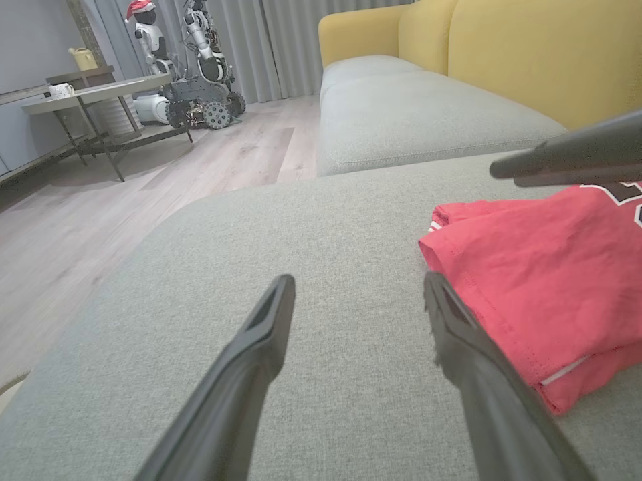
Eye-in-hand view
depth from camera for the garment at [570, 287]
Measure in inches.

7.8

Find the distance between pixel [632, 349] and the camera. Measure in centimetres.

17.5

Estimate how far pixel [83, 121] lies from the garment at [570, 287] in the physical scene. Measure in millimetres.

2969

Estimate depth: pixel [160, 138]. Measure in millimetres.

2356

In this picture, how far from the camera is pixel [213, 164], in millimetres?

1930

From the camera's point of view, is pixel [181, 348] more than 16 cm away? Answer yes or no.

Yes

